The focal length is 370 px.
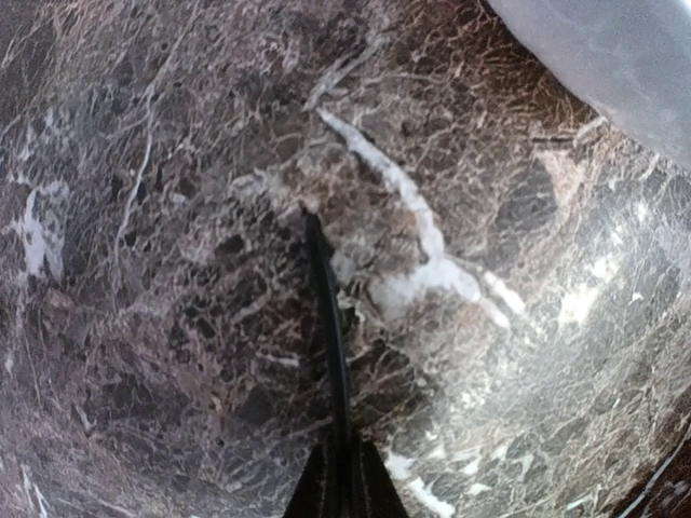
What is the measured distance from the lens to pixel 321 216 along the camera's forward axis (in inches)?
3.33

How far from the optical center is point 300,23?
0.076 m

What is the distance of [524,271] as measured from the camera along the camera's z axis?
0.084m

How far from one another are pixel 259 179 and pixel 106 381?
0.080 meters

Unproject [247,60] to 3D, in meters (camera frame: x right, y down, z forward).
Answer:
(-0.021, -0.048, 0.079)

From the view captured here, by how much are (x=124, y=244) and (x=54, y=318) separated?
0.136 ft

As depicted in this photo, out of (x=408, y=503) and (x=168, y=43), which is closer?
(x=168, y=43)

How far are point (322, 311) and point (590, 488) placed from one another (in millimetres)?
121

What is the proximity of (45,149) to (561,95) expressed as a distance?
5.74 inches

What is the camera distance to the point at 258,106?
0.081 meters

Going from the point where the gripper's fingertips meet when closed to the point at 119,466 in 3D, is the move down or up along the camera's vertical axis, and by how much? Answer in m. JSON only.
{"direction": "down", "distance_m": 0.021}

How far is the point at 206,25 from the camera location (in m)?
0.077

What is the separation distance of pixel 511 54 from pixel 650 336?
9.3cm

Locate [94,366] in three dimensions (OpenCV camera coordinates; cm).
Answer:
(-7.6, 3.3, 9.6)

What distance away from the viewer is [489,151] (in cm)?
8.0

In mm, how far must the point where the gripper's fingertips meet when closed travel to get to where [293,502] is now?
32

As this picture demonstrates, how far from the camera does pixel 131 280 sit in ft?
0.295

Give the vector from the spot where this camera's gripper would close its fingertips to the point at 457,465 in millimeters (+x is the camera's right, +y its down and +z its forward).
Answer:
(34, 7, 3)

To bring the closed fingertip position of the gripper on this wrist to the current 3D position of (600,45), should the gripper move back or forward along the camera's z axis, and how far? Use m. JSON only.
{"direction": "back", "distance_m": 0.063}

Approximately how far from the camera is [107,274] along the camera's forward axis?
0.090 m

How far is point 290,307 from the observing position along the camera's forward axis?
0.291 feet

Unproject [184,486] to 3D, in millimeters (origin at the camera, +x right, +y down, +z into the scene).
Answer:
(-52, 77, 103)
